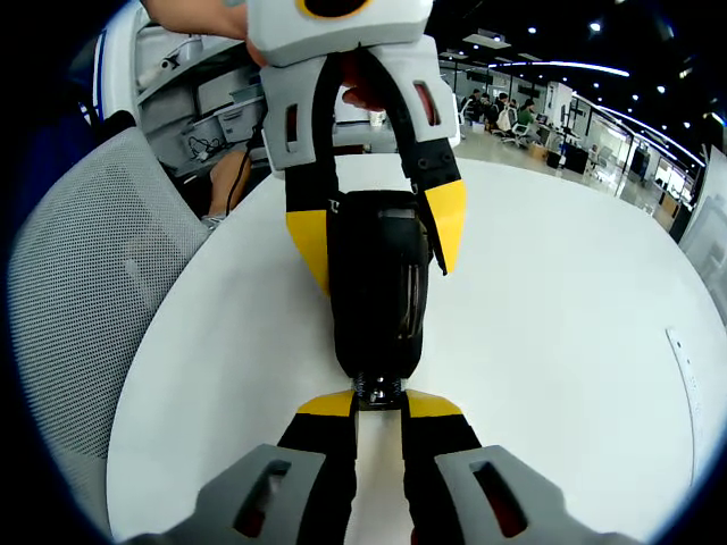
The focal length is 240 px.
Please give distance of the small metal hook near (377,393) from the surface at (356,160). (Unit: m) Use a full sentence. The vector from the small metal hook near (377,393) to the surface at (356,160) has a length of 0.417 metres.
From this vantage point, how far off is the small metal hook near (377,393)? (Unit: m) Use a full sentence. The small metal hook near (377,393) is at a depth of 0.108 metres.
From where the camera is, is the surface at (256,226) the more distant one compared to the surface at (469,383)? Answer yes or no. yes
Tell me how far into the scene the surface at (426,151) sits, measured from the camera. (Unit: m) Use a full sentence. The camera is separated from the surface at (426,151) by 0.103 metres.
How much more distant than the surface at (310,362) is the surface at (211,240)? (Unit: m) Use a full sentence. The front-to-back separation from the surface at (310,362) back to the surface at (211,240) is 0.106 metres.
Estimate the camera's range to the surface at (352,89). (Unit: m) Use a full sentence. The camera is separated from the surface at (352,89) by 0.104 metres.
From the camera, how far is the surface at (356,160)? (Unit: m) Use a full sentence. The estimated depth of the surface at (356,160) from the camera is 0.416 metres.
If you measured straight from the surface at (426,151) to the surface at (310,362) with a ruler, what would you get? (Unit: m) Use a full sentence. As the crow flies, the surface at (426,151) to the surface at (310,362) is 0.138 metres.
